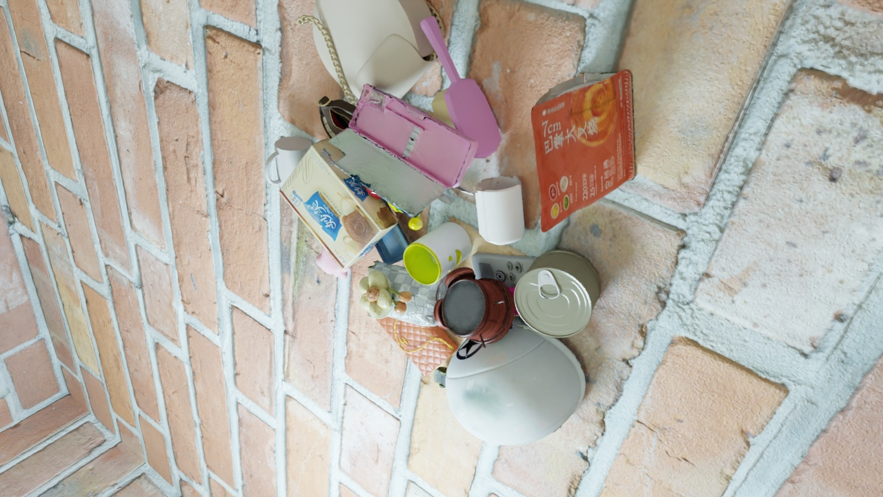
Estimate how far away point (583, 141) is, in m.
0.799
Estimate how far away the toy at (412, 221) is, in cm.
113.5
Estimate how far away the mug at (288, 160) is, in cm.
130.3
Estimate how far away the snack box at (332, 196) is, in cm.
120.9
